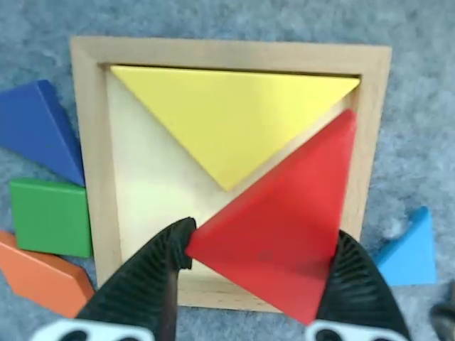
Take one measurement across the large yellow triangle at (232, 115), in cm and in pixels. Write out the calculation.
Actual size ≈ 4.9 cm
Edge pixels: (229, 189), (235, 72)
Apparent size = √((235 - 229)² + (189 - 72)²) = 117 px
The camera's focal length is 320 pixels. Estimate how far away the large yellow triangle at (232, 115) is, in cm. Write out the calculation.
Depth = focal length · actual size / apparent size = 320 · 4.9 / 117 = 13.4 cm
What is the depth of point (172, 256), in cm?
10.4
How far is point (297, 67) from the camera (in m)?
0.12
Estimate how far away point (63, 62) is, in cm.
13.7
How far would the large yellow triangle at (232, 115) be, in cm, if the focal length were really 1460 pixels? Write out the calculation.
Depth = focal length · actual size / apparent size = 1460 · 4.9 / 117 = 61.1 cm
